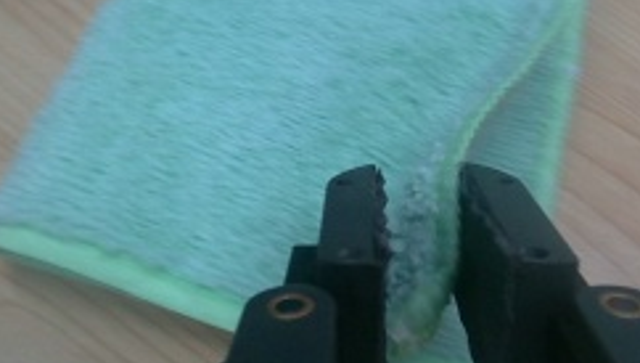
> how about pixel (59, 237), is it farther than 20 centimeters from the camera
No
> What's the camera's distance to pixel (252, 313) (cm)? Use a full sentence.
The scene depth at pixel (252, 313) is 6.9 centimeters.
> Find the distance between pixel (413, 263) and the camera. Answer in cm. Use a full sentence.
From the lens, pixel (413, 263) is about 9.6 centimeters away.
> Can you tell if pixel (620, 324) is closer to the camera than pixel (493, 102)?
Yes
> Depth estimate for pixel (35, 253), please. Answer in cm. Use a full sentence.
From the lens, pixel (35, 253) is about 13.8 centimeters away.
> Pixel (355, 245): more than 4 centimeters from the lens or not?
Yes
